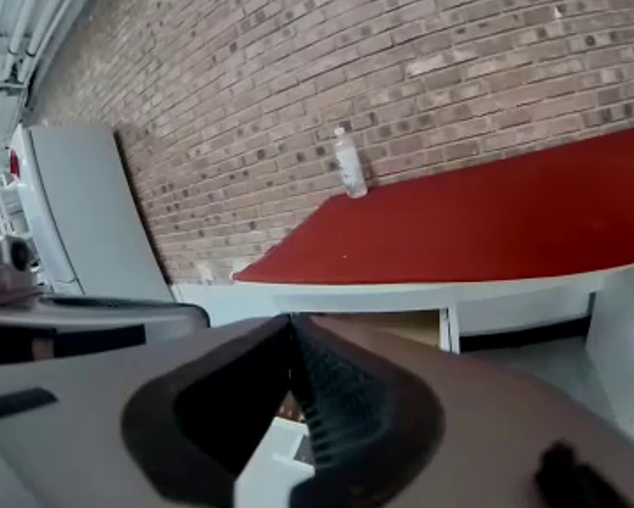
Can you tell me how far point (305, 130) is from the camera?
90.0 centimetres

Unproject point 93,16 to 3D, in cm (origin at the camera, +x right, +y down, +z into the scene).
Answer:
(-152.8, -151.8, 94.5)

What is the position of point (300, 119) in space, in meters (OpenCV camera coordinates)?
(-0.056, -0.491, 0.888)

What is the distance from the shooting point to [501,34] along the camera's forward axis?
1.768 feet

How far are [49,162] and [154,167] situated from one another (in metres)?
0.58

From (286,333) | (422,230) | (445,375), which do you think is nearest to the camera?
(445,375)

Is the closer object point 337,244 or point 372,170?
point 337,244

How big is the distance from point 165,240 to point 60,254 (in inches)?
24.42

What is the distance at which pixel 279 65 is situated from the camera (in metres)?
0.81

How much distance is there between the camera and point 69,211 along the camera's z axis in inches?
40.74

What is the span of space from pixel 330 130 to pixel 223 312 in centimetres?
119.4

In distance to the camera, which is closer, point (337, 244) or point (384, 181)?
point (337, 244)

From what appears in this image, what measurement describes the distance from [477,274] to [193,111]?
4.121ft

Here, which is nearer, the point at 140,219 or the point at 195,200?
the point at 195,200

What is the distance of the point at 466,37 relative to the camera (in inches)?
22.84

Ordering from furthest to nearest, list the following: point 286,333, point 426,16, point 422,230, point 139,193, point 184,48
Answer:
point 139,193, point 184,48, point 426,16, point 422,230, point 286,333

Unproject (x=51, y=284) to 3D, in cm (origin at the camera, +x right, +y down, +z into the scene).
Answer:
(-169.5, 31.1, 128.6)

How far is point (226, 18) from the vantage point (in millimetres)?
764

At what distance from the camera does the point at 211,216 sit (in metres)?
1.27

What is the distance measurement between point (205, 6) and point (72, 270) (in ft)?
4.80

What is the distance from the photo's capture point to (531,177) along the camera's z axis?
0.50 metres

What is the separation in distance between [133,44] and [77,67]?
856mm

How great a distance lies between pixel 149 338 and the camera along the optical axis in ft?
0.36
